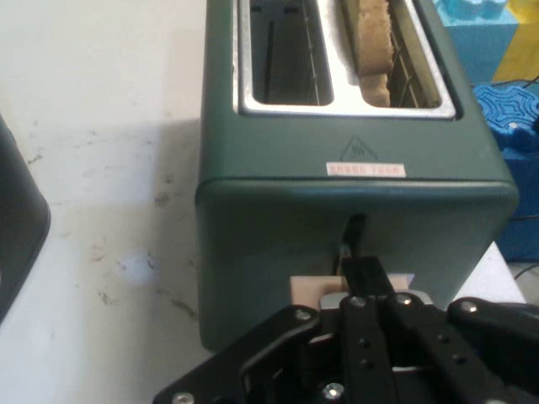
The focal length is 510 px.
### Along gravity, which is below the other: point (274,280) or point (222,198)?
point (274,280)

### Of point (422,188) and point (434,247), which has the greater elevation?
point (422,188)

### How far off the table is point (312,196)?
15.3 centimetres

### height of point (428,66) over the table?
15.8 centimetres

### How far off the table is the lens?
29.4 centimetres

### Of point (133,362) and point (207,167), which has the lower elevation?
point (133,362)

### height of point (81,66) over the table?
0.0 centimetres

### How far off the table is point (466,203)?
15.0 centimetres

